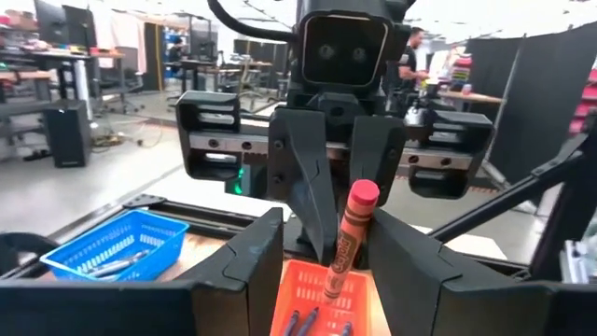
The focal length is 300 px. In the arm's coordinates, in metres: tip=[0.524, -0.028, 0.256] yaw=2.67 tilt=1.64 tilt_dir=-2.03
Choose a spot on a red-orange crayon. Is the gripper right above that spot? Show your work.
Red-orange crayon: pixel (347, 245)
Where the gripper would land: (324, 249)
Gap right in the picture ≈ 0.007 m
Gap up in the picture ≈ -0.003 m
Picture right, in the arm's axes = (cos(yaw), sin(yaw)) = (cos(2.67), sin(2.67)) = (-0.891, 0.454)
Picture up, in the arm's axes = (-sin(yaw), cos(yaw)) = (-0.454, -0.891)
Move = gap right × picture right + gap up × picture up = 0.007 × (-0.891, 0.454) + (-0.003) × (-0.454, -0.891) = (-0.005, 0.006) m
Target = tip + move = (0.524, -0.028) + (-0.005, 0.006) = (0.519, -0.022) m
Length of the move = √((-0.005)² + 0.006²) = 0.008 m
Lined up (within 0.02 m)? 0.008 < 0.02, so yes
